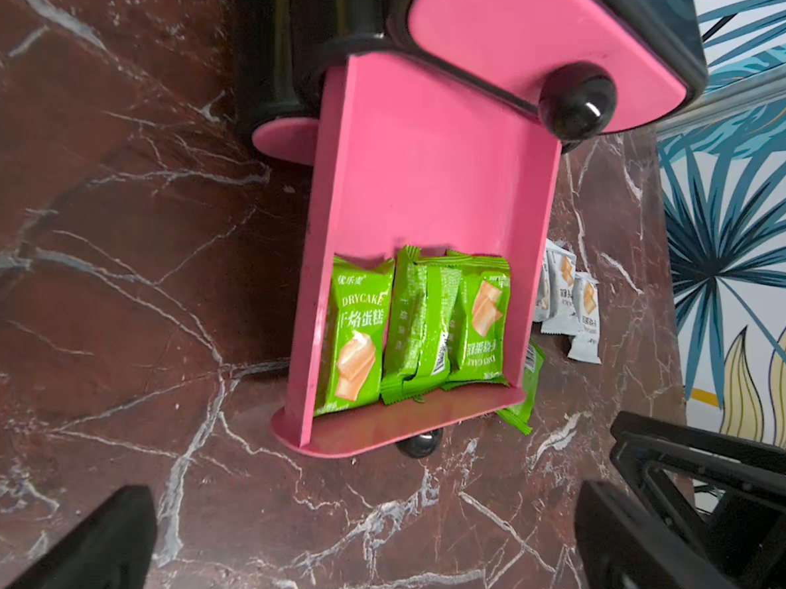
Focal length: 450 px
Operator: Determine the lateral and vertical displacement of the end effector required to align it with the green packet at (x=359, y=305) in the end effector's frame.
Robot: Move 0.002m left and 0.033m down.
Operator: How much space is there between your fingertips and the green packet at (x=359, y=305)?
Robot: Looks like 0.125m.
